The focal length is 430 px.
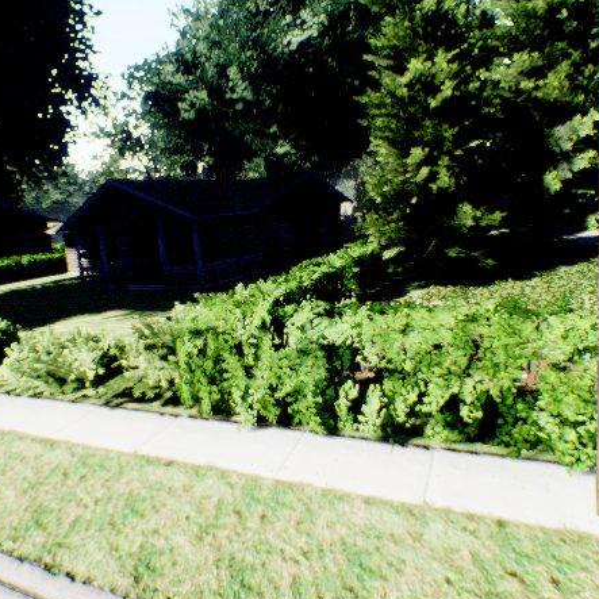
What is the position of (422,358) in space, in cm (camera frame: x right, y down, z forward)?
(150, 72, 545)

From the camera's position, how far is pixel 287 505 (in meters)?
4.88

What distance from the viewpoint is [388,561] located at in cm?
403

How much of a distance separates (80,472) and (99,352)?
3230mm

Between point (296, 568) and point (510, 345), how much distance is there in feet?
10.8

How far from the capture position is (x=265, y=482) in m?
5.31

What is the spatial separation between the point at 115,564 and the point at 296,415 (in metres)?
2.98

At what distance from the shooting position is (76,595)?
3.90 metres

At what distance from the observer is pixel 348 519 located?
4.58 meters

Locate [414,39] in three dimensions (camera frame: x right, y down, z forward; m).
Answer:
(3.84, -8.77, 14.33)

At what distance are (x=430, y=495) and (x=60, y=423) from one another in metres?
6.05

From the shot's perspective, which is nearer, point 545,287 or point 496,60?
point 545,287

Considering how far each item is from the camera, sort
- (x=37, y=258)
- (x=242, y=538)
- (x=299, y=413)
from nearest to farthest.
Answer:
(x=242, y=538)
(x=299, y=413)
(x=37, y=258)

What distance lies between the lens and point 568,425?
5.13 metres

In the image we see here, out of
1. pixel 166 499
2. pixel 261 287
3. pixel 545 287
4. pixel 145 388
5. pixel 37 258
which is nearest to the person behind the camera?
pixel 166 499

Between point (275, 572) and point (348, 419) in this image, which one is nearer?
point (275, 572)

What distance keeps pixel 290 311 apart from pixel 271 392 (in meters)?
1.49

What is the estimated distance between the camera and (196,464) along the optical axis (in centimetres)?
580

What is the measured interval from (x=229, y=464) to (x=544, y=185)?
32343 mm

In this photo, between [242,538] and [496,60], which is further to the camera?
[496,60]

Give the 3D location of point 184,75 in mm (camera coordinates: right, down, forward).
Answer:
(-9993, -19443, 36136)

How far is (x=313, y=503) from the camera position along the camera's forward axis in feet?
16.0

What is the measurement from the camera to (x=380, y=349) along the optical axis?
5.71 m
